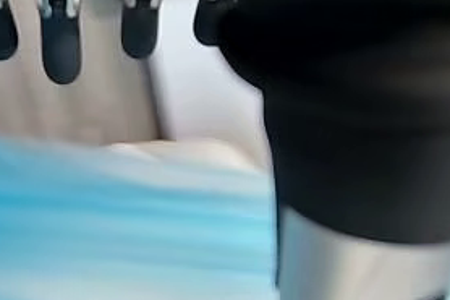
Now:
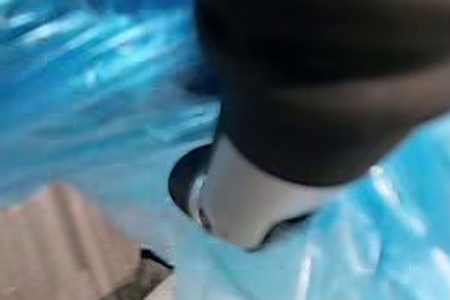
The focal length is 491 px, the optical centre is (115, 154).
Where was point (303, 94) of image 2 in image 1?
on the gripper
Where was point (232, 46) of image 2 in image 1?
on the gripper
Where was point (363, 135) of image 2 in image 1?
on the gripper
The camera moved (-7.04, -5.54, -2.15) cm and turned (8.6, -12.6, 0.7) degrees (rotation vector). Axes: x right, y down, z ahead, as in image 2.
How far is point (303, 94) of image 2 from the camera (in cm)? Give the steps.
Same point in image 1: it moves with the camera, so can't triangulate
Estimated depth ≈ 6.4 cm
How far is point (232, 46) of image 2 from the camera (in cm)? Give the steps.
Same point in image 1: it moves with the camera, so can't triangulate
Estimated depth ≈ 6.8 cm
